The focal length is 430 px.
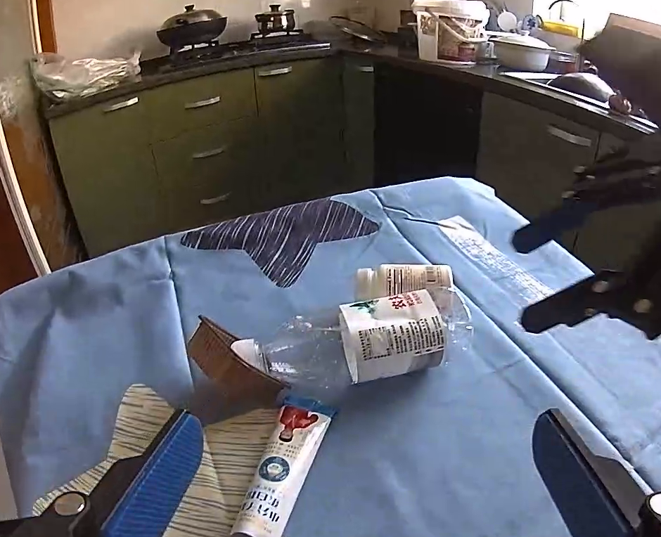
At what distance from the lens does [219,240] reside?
1.587ft

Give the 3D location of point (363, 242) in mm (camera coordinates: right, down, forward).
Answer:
(38, -30, 493)

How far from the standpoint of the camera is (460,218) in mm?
525

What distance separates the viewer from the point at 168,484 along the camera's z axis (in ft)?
0.300

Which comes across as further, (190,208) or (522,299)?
(190,208)

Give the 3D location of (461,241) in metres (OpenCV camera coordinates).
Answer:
(0.152, -0.033, 0.489)

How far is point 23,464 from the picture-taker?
0.264 meters

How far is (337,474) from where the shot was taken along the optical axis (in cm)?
26.4

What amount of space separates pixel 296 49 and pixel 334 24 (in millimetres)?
405

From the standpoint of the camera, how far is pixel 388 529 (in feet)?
0.748

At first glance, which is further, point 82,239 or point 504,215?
point 82,239

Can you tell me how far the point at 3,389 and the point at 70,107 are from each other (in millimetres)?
1473

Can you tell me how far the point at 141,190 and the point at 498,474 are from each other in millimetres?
1802

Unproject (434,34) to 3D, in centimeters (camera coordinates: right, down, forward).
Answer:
(31.5, -75.7, 121.7)

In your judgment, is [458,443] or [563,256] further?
[563,256]

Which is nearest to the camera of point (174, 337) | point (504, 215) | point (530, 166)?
point (174, 337)

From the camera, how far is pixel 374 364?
0.293 m

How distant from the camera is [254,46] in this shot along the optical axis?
1.802 m

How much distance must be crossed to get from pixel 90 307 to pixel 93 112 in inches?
55.45

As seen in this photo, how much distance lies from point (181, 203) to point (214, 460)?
1.720 metres

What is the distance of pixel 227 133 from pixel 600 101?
1.429 meters

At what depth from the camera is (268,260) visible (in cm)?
47.3

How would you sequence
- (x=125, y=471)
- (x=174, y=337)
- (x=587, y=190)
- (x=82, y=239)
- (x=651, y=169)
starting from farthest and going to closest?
(x=82, y=239) → (x=174, y=337) → (x=587, y=190) → (x=651, y=169) → (x=125, y=471)
